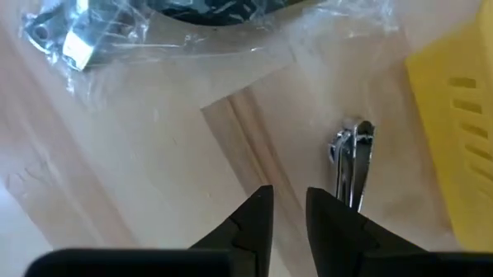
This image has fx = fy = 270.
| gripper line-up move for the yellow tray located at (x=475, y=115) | Right: 4.7 cm, then up: 3.9 cm. |
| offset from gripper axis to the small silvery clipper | Right: 2.8 cm, then up: 1.1 cm. |
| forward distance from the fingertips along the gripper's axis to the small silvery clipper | 1.0 cm. |
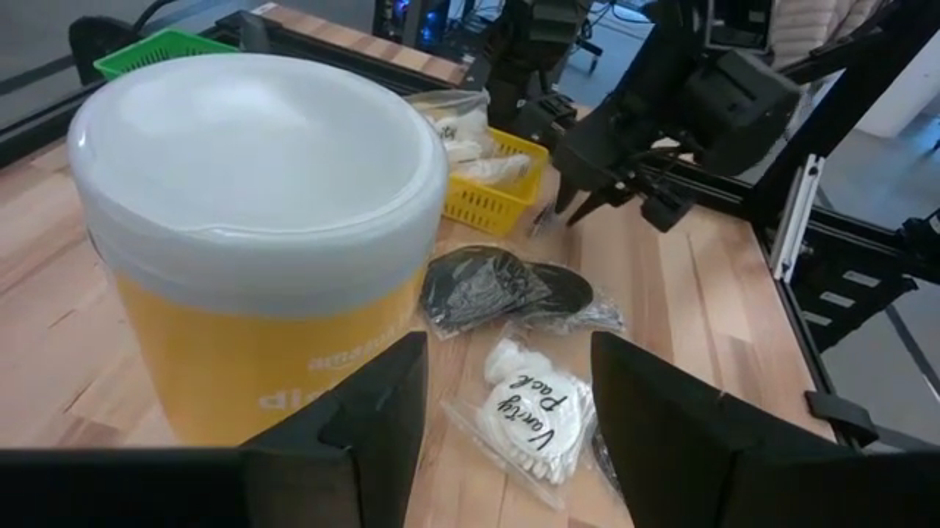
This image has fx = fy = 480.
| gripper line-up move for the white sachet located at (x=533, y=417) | Right: 2.9 cm, then down: 14.3 cm. |
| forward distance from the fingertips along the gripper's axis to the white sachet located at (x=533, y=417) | 16.3 cm. |
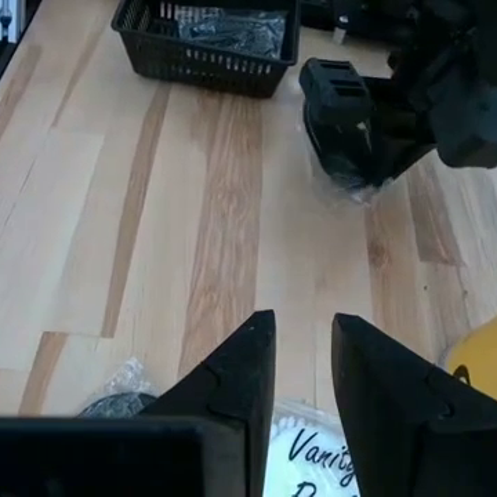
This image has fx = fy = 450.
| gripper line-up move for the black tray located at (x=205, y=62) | Left: 6.0 cm, then up: 7.2 cm. |
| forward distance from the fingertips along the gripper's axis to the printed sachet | 9.7 cm. |
